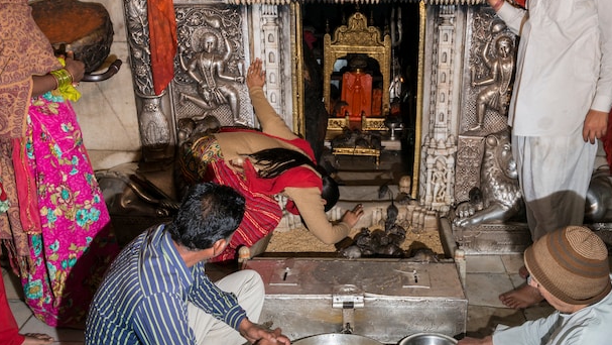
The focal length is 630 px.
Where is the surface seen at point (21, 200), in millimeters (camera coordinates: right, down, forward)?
(-1504, 151, 3469)

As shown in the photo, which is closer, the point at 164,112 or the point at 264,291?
the point at 264,291

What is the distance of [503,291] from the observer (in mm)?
4126

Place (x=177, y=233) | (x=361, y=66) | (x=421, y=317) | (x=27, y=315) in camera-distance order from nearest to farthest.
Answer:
1. (x=177, y=233)
2. (x=421, y=317)
3. (x=27, y=315)
4. (x=361, y=66)

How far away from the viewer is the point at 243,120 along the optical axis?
5054 millimetres

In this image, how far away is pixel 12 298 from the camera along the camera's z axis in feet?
14.2

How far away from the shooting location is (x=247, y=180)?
3.96 meters

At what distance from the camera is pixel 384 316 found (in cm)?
352

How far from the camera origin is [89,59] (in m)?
4.73

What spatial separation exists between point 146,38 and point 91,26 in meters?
0.39

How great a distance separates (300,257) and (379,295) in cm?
73

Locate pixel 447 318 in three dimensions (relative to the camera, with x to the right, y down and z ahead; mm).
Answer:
(794, 820, 3456)

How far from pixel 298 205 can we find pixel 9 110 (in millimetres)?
1673

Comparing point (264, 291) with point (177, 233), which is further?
point (264, 291)

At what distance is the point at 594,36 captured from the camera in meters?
3.65

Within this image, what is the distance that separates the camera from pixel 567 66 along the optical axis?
374 cm

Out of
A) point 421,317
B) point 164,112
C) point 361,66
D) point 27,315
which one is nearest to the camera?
point 421,317

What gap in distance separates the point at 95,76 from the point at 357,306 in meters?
2.64

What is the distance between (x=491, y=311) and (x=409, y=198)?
1.39m

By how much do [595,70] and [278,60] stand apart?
2.25 meters

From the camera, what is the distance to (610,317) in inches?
84.3

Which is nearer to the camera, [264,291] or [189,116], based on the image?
[264,291]

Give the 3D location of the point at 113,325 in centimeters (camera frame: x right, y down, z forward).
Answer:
(-77, 62, 259)
